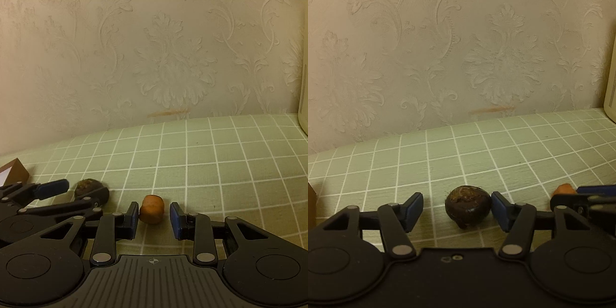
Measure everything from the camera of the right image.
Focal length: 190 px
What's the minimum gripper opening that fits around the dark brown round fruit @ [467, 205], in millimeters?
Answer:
It measures about 34 mm.
